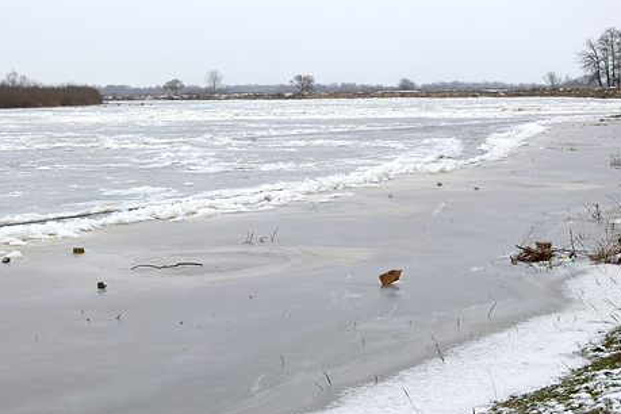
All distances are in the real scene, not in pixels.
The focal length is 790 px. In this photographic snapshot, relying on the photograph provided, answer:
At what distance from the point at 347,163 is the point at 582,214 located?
35.3ft

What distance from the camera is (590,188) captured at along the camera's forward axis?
17.8m

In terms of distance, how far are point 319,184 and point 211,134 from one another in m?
20.3

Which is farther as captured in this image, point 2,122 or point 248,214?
point 2,122

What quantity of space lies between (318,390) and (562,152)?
23.4 m

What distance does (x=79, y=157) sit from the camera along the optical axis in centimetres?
2551

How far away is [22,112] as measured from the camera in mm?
70702

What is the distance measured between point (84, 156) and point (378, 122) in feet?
87.9

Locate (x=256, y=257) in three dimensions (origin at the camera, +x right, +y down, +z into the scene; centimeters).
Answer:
(-75, 69, 1076)

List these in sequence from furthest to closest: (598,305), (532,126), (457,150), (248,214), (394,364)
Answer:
(532,126)
(457,150)
(248,214)
(598,305)
(394,364)

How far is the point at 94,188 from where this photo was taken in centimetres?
1782

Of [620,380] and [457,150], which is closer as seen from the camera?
[620,380]

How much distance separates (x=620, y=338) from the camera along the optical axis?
6.83 m

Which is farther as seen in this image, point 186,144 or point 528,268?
point 186,144

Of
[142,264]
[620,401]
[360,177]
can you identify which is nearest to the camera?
[620,401]

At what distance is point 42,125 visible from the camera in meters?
47.1

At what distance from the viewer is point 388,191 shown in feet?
57.8

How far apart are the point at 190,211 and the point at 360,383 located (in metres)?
8.78

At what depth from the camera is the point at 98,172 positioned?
69.5ft

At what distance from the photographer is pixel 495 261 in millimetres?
10620

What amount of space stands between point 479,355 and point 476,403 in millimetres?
1223

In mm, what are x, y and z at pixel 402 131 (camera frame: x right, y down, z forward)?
(4438, -3727, 40414)

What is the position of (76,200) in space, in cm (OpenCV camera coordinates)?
(-482, -13, 1586)
